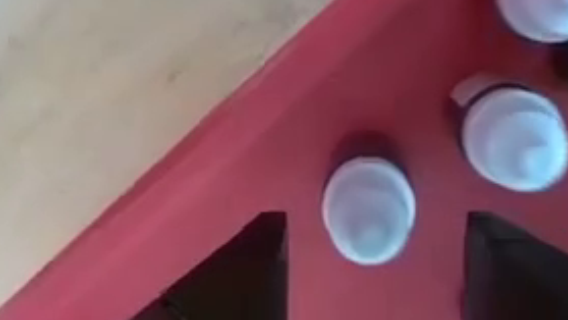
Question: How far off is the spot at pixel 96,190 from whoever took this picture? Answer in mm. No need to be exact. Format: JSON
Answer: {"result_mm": 166}

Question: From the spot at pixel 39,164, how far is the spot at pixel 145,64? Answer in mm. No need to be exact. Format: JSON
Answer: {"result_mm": 37}

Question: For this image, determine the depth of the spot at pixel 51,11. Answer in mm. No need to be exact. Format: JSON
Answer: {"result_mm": 157}

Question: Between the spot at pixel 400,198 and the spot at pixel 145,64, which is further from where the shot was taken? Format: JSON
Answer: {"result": "spot at pixel 145,64"}

